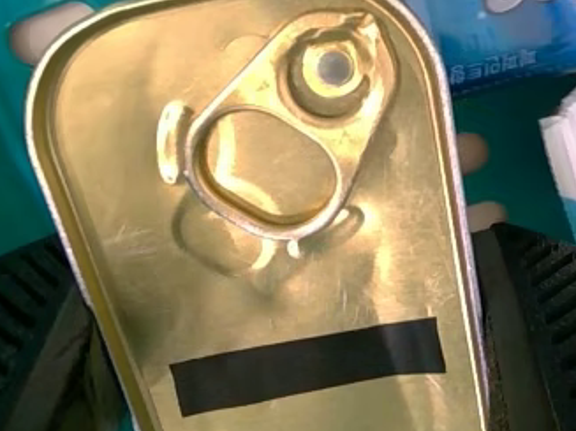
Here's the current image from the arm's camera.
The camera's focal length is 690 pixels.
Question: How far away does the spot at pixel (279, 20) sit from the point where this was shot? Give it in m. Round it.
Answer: I'd estimate 0.09 m.

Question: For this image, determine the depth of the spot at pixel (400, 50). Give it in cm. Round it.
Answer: 9 cm, roughly.

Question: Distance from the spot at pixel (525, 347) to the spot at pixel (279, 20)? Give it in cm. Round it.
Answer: Best guess: 6 cm.

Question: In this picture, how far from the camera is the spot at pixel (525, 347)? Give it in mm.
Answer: Depth: 88 mm.

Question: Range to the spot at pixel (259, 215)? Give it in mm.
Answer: The camera is 102 mm from the spot at pixel (259, 215).

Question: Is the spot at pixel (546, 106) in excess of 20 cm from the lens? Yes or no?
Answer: No

